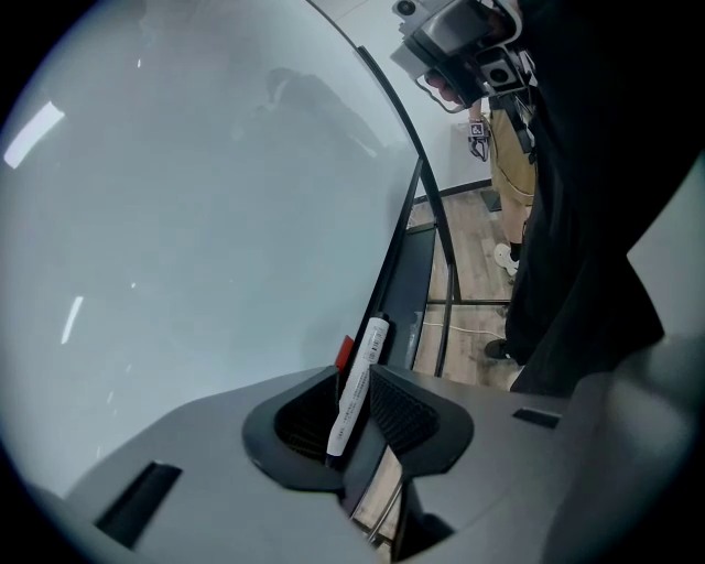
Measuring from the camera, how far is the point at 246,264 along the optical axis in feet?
0.249

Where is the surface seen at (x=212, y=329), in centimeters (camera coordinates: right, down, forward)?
(-6.4, 2.1, 6.1)

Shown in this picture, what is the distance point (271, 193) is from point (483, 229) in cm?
159.1

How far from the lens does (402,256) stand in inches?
7.05

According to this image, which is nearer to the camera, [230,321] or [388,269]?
[230,321]

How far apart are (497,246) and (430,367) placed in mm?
999

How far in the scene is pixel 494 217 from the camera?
112.9 cm

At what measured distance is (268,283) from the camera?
0.084 m

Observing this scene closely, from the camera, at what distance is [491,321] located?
780mm

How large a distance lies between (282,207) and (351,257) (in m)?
0.064

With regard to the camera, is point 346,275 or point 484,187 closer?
point 346,275

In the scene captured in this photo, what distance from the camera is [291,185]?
0.319 ft

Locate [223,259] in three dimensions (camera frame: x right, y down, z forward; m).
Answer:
(-0.062, -0.012, 0.068)

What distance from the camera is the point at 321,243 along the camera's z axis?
11.2 centimetres

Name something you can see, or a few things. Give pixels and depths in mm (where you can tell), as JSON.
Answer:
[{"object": "black ledge", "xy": [399, 275], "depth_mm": 163}, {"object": "whiteboard marker", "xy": [367, 350]}, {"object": "wooden floor", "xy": [468, 248], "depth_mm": 1132}]

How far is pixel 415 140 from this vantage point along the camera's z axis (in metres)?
0.338

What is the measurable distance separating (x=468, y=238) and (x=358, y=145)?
1.397 meters

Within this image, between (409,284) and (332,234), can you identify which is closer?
(332,234)
